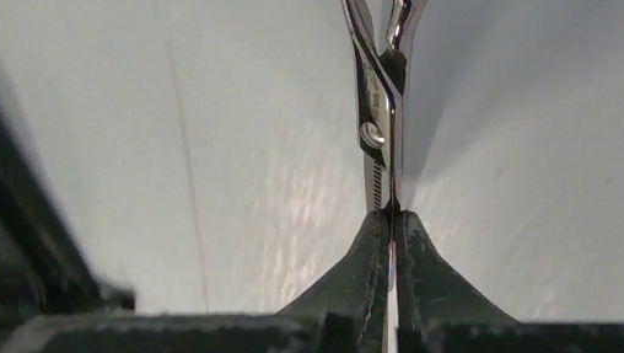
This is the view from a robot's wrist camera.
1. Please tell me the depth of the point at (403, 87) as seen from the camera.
12.9 cm
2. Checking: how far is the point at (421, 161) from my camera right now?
14.6 cm
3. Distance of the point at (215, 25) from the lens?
13.3 cm
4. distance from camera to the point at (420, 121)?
13.8 cm
